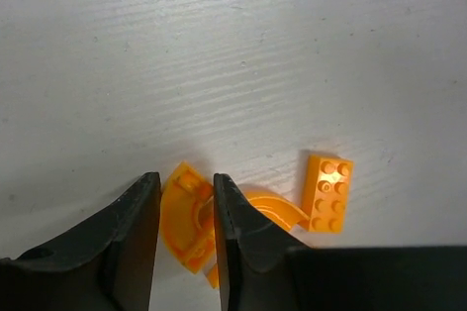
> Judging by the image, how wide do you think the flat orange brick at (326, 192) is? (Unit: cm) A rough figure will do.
2 centimetres.
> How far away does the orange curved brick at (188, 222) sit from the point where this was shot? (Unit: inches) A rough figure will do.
6 inches.
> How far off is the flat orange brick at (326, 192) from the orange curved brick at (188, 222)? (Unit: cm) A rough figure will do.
6 centimetres.
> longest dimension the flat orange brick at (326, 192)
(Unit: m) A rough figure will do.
0.03 metres.
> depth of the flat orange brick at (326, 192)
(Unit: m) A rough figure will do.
0.16 metres.
